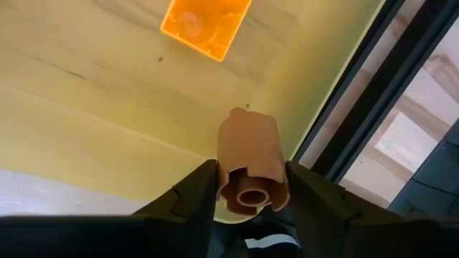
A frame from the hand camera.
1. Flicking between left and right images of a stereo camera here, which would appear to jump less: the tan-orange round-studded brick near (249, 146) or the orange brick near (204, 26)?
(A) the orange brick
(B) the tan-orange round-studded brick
(A)
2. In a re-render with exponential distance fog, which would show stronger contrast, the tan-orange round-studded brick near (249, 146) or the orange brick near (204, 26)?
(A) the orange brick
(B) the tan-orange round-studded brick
(B)
